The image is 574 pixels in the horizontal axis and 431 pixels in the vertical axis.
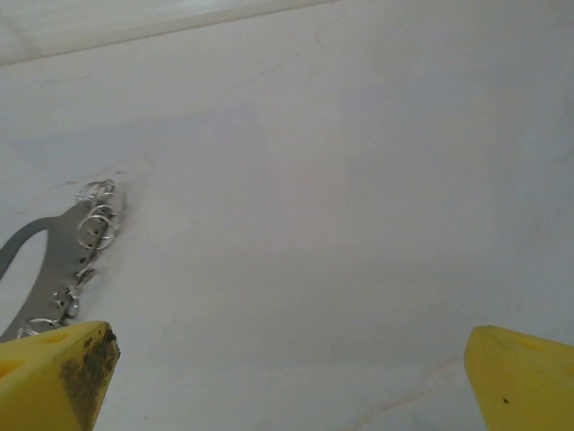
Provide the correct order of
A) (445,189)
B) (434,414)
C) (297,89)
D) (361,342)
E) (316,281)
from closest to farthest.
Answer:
(434,414) → (361,342) → (316,281) → (445,189) → (297,89)

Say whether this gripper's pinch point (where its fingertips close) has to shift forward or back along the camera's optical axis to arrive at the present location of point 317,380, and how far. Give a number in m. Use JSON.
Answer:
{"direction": "forward", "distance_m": 0.066}

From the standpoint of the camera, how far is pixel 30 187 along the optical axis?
0.285 metres

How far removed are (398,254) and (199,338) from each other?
11.4 centimetres

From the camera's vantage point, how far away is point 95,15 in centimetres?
41.2

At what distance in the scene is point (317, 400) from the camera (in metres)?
0.155

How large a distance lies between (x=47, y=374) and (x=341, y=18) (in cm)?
38.3

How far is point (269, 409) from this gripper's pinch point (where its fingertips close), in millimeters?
82

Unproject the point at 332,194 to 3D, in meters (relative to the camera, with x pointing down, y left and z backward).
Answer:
(-0.013, -0.030, -0.224)

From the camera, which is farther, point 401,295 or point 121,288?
point 121,288

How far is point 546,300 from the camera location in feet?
0.534

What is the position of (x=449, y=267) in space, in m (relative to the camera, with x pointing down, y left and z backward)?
(0.027, -0.085, -0.181)

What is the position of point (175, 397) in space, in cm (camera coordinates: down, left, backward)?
(8.6, 5.2, -16.6)

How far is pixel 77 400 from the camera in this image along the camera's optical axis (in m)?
0.080

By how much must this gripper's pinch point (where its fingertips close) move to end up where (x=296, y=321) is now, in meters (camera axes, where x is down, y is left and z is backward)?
(0.020, -0.004, -0.085)

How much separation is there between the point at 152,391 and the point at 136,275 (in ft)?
0.231

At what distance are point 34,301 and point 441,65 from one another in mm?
337

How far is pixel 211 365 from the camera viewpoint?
6.80 inches

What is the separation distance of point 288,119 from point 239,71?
0.094 metres

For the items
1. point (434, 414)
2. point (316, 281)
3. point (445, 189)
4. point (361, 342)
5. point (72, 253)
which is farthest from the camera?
point (72, 253)

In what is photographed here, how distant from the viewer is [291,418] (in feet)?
0.501

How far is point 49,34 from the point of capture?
430 millimetres

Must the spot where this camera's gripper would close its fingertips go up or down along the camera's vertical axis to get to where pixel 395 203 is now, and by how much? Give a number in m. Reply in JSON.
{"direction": "up", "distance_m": 0.041}

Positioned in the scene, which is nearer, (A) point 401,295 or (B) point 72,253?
(A) point 401,295

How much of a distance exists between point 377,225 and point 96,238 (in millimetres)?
183

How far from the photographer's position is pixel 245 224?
22.1 centimetres
